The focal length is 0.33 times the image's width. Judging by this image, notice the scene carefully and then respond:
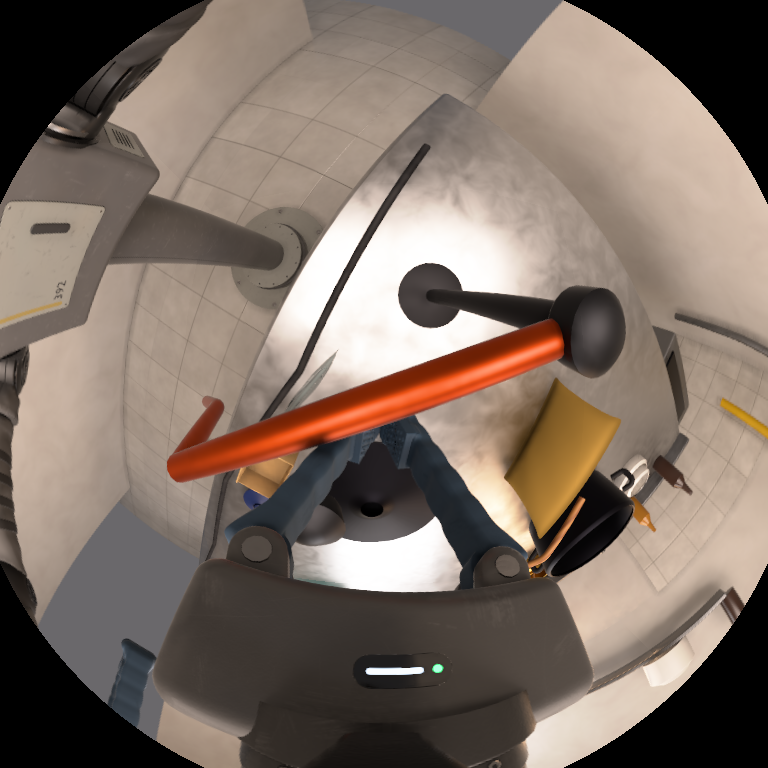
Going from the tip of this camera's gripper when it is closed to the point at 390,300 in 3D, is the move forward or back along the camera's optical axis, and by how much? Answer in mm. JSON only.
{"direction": "forward", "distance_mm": 262}

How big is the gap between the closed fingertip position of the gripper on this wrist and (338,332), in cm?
31.2

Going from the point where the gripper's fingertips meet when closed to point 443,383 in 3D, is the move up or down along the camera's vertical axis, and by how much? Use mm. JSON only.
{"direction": "up", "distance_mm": 22}

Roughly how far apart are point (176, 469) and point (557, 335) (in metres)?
0.215

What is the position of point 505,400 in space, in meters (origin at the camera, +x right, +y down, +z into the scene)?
(0.269, 0.037, 0.522)

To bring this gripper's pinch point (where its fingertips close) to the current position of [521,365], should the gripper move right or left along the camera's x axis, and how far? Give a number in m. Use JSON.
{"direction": "right", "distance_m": 0.060}

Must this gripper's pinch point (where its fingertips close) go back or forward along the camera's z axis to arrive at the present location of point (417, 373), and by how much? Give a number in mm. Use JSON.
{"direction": "back", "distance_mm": 74}

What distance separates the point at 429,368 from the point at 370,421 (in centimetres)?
3.2

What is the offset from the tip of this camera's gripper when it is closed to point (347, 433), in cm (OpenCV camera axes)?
(-1.4, -0.1, -7.0)

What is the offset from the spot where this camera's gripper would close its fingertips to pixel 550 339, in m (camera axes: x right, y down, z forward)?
(0.074, -0.041, -0.081)

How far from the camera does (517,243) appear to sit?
0.400 m

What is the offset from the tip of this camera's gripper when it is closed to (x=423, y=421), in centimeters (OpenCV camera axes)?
(8.5, 5.7, 35.4)

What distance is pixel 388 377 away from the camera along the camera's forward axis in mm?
106

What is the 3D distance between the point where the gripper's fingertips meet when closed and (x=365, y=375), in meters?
0.315

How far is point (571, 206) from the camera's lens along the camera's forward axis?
36.1cm

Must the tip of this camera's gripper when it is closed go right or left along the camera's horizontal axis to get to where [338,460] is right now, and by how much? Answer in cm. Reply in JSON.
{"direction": "left", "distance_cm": 2.0}

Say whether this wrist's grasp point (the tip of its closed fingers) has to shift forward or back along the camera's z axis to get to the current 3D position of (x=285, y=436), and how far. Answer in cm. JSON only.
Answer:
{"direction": "back", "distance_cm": 7.1}

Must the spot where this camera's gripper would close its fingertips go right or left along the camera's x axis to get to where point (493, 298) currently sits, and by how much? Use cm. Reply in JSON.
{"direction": "right", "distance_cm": 8.9}

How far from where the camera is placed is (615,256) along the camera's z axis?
398 mm
